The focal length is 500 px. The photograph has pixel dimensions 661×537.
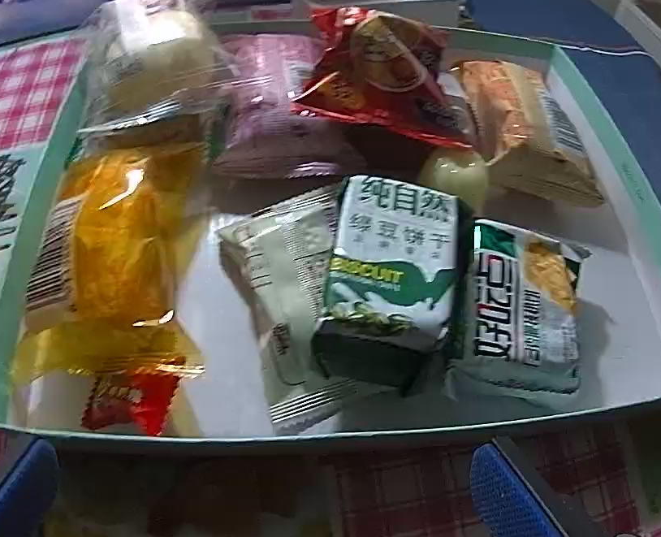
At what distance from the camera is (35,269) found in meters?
0.151

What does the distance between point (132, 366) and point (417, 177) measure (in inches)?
5.48

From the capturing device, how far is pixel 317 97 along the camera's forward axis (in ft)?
0.636

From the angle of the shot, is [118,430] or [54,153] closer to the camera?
[118,430]

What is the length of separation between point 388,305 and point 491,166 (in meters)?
0.106

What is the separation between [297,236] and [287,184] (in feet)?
0.155

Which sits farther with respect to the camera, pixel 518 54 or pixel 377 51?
pixel 518 54

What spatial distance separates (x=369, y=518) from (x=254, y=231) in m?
0.115

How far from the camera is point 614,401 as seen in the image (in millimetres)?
185

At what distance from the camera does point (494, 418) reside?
0.558ft

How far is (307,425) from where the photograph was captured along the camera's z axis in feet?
0.562

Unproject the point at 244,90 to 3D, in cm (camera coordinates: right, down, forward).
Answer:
(-3.7, -8.2, 21.6)

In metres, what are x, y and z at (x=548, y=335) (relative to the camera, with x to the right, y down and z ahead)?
(0.080, 0.023, 0.168)

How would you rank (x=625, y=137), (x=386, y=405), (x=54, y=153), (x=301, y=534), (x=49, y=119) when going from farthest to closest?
(x=625, y=137), (x=49, y=119), (x=54, y=153), (x=386, y=405), (x=301, y=534)

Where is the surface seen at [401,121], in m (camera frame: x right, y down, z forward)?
(0.030, -0.061, 0.200)

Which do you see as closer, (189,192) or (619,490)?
(619,490)

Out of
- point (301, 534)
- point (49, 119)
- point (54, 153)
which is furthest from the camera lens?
point (49, 119)

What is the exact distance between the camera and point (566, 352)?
0.546 feet

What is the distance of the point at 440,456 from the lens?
0.558ft

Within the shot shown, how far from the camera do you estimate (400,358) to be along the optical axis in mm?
150

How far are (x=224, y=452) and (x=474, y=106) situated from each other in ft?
0.707

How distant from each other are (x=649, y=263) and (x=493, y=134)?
0.104 metres

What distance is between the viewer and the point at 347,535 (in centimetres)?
15.3
